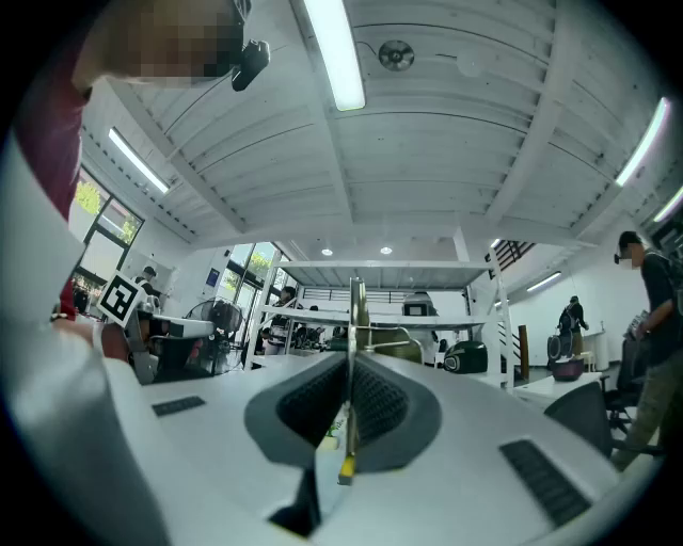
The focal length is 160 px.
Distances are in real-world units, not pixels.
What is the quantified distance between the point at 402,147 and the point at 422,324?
158.2 cm

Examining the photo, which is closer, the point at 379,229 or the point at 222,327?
the point at 379,229

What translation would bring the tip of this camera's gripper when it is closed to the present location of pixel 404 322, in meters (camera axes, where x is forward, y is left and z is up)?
(0.903, -0.384, -0.285)

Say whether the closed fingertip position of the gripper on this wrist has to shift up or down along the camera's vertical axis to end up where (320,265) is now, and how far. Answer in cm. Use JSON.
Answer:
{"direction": "up", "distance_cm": 11.1}

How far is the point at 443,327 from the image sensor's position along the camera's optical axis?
1404 mm

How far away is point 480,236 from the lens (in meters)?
1.697

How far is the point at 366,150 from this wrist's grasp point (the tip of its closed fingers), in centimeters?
177.8

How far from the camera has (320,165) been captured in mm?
1535

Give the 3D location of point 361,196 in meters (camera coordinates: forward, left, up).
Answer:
(1.903, -0.162, 0.946)

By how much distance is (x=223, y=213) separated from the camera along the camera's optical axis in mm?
2045

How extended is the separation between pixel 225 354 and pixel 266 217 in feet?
12.801

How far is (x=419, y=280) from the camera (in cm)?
150.8

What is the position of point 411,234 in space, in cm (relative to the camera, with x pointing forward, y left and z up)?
(202.0, -83.7, 50.3)

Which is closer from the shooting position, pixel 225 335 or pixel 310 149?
pixel 310 149

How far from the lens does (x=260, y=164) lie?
1501mm

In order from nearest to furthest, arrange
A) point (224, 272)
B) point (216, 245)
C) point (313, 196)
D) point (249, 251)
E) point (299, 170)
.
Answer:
point (299, 170)
point (313, 196)
point (216, 245)
point (224, 272)
point (249, 251)

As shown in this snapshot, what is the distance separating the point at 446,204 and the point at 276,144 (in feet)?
6.890

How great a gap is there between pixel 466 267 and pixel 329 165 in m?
1.493

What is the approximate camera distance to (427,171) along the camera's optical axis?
144.9 cm

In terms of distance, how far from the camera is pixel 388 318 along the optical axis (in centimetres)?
104.3

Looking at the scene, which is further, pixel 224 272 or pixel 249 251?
pixel 249 251

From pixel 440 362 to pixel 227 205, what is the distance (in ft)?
18.936

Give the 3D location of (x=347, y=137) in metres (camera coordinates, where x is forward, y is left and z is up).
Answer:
(1.240, 0.009, 1.264)

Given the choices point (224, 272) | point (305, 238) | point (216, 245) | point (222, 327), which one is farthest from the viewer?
point (224, 272)

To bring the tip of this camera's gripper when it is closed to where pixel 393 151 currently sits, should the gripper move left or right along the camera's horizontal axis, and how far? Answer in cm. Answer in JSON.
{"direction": "right", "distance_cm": 44.7}

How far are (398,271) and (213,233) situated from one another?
3.655 metres

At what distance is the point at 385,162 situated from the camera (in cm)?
144.9
